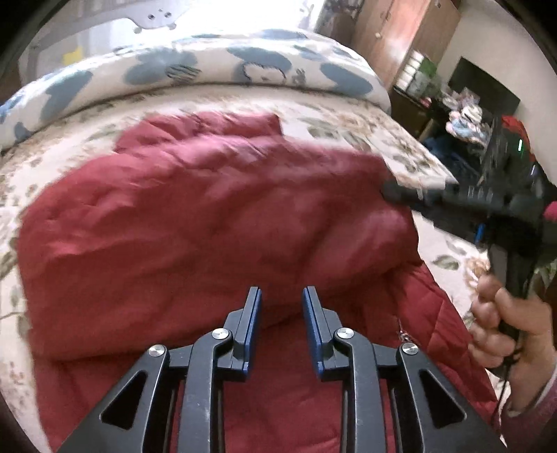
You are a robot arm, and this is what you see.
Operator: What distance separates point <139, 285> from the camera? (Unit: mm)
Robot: ~100 mm
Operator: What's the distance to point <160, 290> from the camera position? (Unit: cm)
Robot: ~10.4 cm
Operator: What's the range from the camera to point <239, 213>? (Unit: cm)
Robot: ~13.3 cm
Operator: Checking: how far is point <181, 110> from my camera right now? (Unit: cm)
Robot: ~35.5 cm
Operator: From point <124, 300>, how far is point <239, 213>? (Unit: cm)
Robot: ~8.9 cm
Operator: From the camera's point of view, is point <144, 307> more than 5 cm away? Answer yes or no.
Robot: Yes
